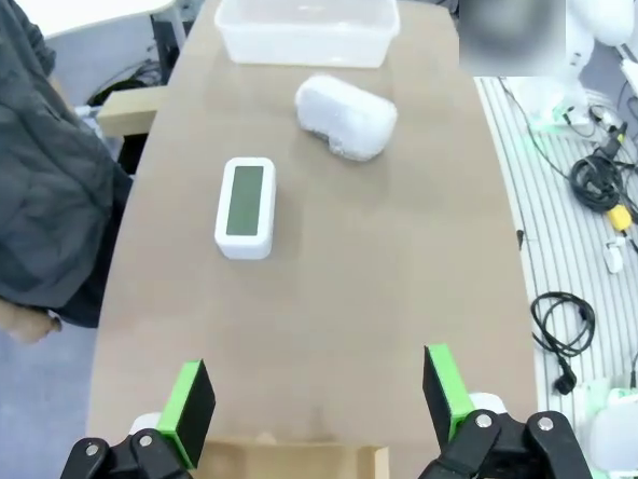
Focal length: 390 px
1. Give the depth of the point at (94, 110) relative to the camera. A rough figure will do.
From the viewpoint of this photo, the point at (94, 110) is 64 inches away.
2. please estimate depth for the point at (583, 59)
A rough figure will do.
The image puts the point at (583, 59) at a depth of 26 inches.
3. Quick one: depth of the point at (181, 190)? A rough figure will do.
From the look of it, the point at (181, 190) is 22 inches from the camera.
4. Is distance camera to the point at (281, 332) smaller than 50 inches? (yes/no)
Yes.
